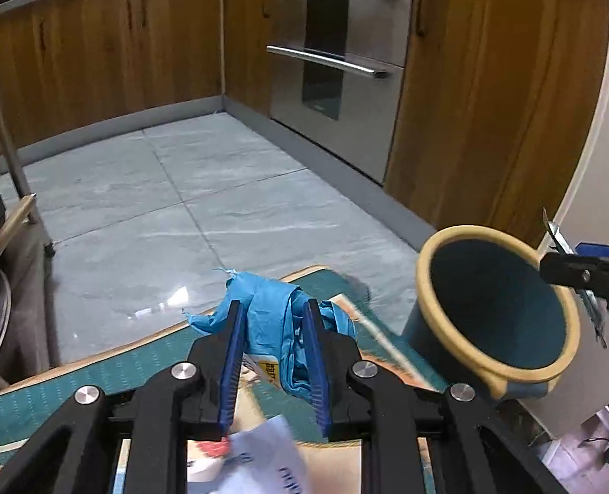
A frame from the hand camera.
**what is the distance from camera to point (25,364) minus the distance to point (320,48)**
Approximately -467 mm.

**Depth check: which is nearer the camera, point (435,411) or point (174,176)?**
Point (435,411).

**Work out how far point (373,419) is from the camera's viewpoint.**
Approximately 64 mm.

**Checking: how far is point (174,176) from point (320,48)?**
Approximately 624 mm.

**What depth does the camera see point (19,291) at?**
Approximately 422 mm.

